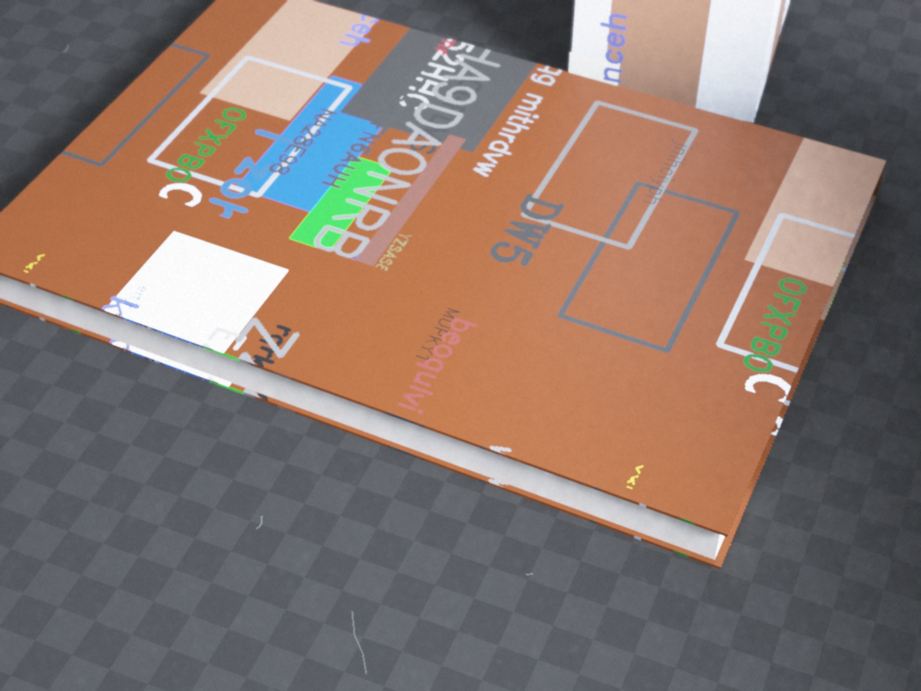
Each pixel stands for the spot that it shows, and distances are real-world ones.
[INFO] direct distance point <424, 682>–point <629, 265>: 13.7 cm
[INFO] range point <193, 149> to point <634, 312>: 14.4 cm
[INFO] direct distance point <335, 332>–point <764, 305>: 11.6 cm
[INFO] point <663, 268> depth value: 42.4 cm
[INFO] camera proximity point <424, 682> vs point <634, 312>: point <424, 682>
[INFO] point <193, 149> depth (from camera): 45.8 cm
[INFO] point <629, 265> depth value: 42.5 cm
